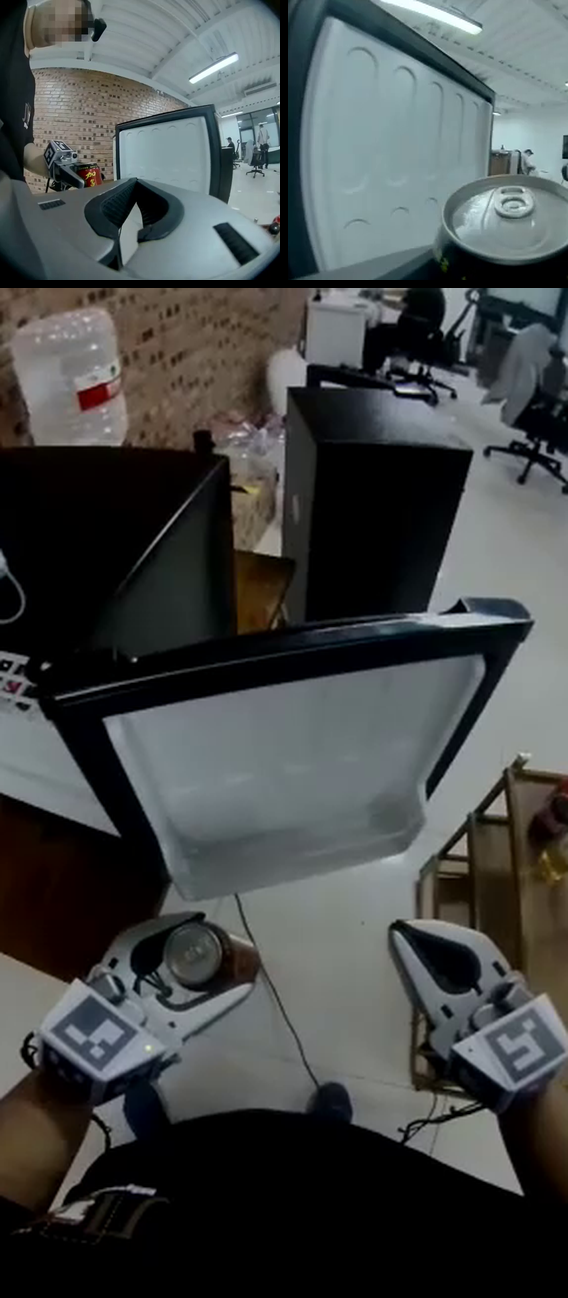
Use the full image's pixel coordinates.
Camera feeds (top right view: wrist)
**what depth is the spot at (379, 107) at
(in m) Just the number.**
0.2

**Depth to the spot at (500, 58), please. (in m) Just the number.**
3.2

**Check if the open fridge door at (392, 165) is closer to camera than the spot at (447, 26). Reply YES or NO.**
YES

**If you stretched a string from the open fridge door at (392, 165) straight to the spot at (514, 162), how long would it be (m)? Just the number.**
2.8

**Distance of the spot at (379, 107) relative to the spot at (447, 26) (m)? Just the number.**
3.0

